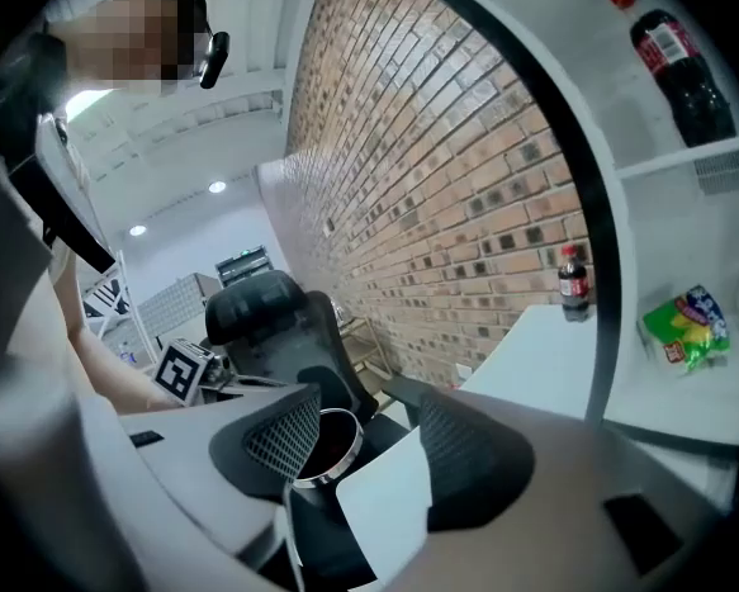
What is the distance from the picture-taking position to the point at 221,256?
3428mm

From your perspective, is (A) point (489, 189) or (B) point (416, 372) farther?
(B) point (416, 372)

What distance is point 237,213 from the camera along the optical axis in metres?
3.515

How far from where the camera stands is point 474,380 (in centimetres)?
31.0

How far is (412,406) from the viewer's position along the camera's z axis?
18.83 inches

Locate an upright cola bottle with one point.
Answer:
(682, 72)

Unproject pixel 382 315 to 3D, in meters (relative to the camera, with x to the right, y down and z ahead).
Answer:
(0.087, 0.132, 1.310)

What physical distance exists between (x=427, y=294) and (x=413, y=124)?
0.644 metres

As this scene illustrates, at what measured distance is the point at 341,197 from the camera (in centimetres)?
108.0

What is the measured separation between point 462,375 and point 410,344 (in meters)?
0.376

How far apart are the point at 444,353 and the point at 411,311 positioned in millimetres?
267

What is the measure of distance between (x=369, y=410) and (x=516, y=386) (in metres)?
0.599

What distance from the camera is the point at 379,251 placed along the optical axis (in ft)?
3.268

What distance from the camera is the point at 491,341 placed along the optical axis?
606 millimetres

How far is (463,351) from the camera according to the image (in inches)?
29.73

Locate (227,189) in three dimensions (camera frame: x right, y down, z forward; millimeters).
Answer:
(-3222, -2416, 3346)

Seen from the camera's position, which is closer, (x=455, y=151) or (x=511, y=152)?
(x=511, y=152)

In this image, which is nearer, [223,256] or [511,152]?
[511,152]
